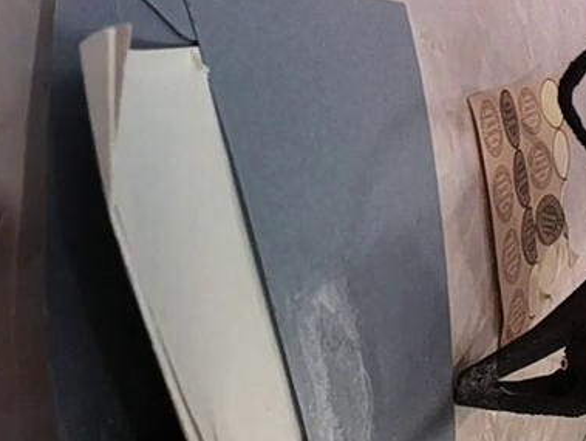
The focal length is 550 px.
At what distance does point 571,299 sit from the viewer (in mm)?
193

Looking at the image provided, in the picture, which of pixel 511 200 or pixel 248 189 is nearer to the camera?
pixel 248 189

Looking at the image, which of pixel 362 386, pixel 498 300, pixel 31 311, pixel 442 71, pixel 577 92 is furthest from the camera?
pixel 577 92

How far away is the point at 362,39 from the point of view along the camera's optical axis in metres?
0.153

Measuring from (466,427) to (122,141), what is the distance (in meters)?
0.180

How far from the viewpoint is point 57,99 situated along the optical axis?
0.086m

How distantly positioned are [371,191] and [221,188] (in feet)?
0.177

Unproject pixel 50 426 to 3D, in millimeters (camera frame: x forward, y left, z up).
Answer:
(85, 41, -37)

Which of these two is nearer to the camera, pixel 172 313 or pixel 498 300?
pixel 172 313

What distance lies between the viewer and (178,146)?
10.4 cm

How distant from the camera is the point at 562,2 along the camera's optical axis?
35.7 cm

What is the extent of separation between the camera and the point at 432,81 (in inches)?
7.28

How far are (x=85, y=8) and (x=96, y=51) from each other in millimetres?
10

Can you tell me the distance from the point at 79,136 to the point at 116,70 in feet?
0.044

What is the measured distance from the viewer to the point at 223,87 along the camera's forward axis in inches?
4.46

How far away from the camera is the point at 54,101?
0.086 meters

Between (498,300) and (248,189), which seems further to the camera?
(498,300)

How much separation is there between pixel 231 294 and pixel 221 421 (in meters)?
0.027

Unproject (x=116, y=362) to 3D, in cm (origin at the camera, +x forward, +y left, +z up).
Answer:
(9.3, 3.1, -2.6)

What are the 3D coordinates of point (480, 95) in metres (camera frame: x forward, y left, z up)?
(0.215, -0.079, 0.051)

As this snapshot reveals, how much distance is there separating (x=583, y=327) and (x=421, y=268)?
0.244 ft

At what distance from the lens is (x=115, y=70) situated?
3.51 inches

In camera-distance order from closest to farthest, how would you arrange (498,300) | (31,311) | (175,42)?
1. (31,311)
2. (175,42)
3. (498,300)
